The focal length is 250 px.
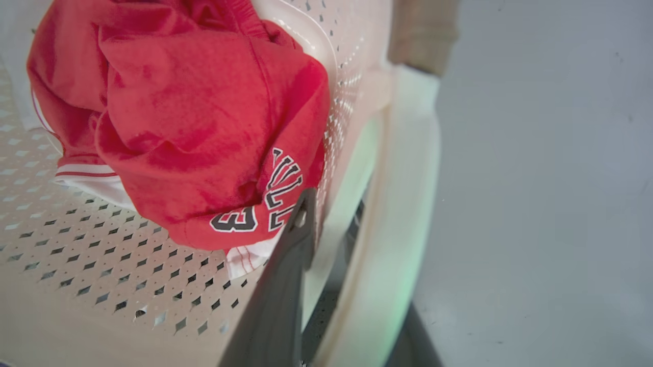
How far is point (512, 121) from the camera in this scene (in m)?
0.34

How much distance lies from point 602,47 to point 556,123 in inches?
4.17

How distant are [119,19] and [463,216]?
1.379 feet

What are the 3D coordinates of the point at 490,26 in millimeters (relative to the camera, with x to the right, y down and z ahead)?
(206, -193, 306)

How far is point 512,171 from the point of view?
357mm

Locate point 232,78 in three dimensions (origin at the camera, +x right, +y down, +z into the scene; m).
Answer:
(-0.056, -0.062, 0.153)

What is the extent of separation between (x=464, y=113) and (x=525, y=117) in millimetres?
84

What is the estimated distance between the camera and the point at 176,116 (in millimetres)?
154

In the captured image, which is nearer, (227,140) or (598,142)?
(227,140)

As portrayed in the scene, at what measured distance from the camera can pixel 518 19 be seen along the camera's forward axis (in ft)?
0.99

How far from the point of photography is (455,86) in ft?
1.08

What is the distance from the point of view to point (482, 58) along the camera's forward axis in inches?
12.52

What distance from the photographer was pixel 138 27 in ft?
0.52

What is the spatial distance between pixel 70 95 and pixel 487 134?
1.458 feet

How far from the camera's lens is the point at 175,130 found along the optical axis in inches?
6.15

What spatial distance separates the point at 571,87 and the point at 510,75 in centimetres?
8.5

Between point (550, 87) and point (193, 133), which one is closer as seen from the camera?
point (193, 133)

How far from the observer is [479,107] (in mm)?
336

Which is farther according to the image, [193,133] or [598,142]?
[598,142]

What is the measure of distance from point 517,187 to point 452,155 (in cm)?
11.0

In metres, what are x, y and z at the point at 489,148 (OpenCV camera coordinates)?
(0.231, -0.046, 0.351)
